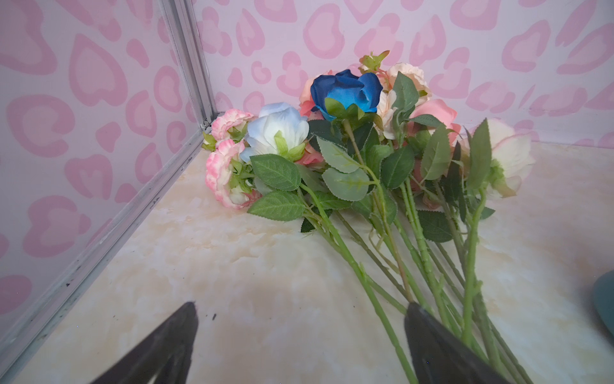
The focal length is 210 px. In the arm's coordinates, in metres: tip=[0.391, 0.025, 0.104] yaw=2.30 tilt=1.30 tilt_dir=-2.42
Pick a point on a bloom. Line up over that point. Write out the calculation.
Bloom: pixel (278, 132)
Going straight down, the gripper lands at: (295, 368)
Gap right in the image ≈ -0.019 m
Gap up in the image ≈ 0.171 m
Image right, in the arm's axes = (cos(yaw), sin(yaw)) = (cos(2.30), sin(2.30)) = (-0.666, 0.746)
Image up, in the arm's axes = (-sin(yaw), cos(yaw)) = (-0.746, -0.666)
Move = gap right · image right + gap up · image up = -0.019 · (-0.666, 0.746) + 0.171 · (-0.746, -0.666) = (-0.115, -0.128) m
New position = tip + move = (0.391, 0.025) + (-0.115, -0.128) = (0.276, -0.103) m
Length of the move = √((-0.115)² + (-0.128)²) = 0.172 m
Already lined up (within 0.02 m)? 0.172 ≥ 0.02, so no
